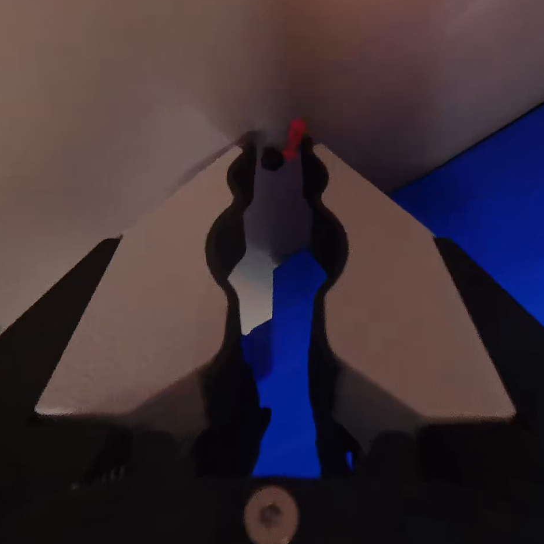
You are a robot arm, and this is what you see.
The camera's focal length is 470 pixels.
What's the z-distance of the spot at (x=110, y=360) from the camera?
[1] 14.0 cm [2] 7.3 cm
[2]

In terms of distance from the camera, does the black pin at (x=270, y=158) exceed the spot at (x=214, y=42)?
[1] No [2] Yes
[2]

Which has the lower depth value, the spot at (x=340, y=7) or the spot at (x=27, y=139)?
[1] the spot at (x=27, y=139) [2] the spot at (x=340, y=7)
[2]

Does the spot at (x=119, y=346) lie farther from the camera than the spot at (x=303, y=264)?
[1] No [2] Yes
[1]

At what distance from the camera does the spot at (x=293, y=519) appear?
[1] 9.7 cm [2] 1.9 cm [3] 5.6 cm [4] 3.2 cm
[3]

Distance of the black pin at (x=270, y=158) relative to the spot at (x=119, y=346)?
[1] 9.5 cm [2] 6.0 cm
[1]

